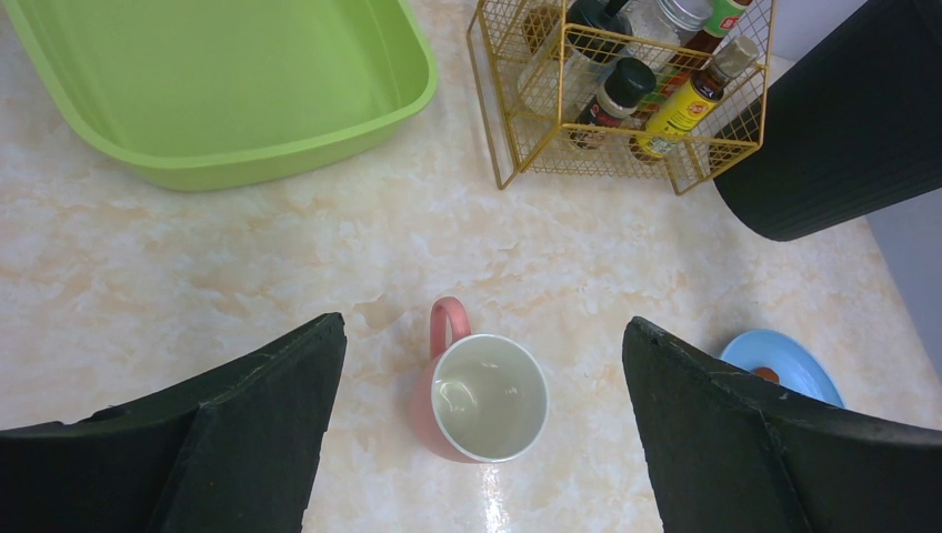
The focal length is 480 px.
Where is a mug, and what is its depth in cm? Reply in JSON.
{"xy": [479, 405], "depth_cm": 38.1}
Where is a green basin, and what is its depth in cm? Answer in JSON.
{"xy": [227, 93], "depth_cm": 42.1}
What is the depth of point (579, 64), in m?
0.443
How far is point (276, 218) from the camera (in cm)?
40.2
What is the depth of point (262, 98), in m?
0.433
